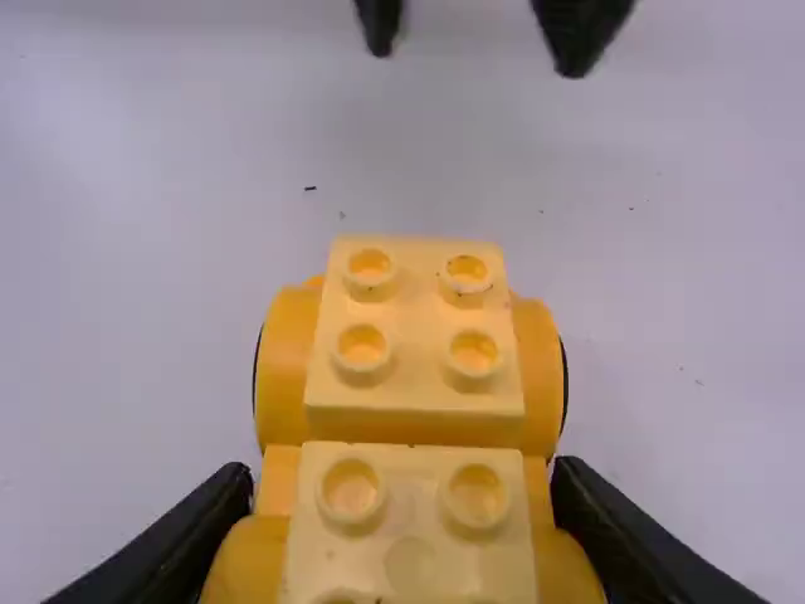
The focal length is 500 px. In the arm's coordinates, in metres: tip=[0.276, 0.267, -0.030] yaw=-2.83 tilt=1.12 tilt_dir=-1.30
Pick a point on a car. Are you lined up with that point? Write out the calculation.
Car: pixel (416, 390)
Where the gripper would land if lowered vertically: (407, 488)
Offset right in the picture: about -0.002 m
Offset up in the picture: about 0.004 m
Picture right, in the arm's axes = (cos(yaw), sin(yaw)) = (cos(-2.83), sin(-2.83)) = (-0.952, -0.307)
Picture up, in the arm's axes = (-sin(yaw), cos(yaw)) = (0.307, -0.952)
Move = offset right * picture right + offset up * picture up = -0.002 * (-0.952, -0.307) + 0.004 * (0.307, -0.952) = (0.003, -0.003) m
Target = tip + move = (0.276, 0.267) + (0.003, -0.003) = (0.279, 0.264) m
Length of the move = sqrt(0.003^2 + (-0.003)^2) = 0.004 m
Lined up (within 0.02 m)? 0.004 < 0.02, so yes
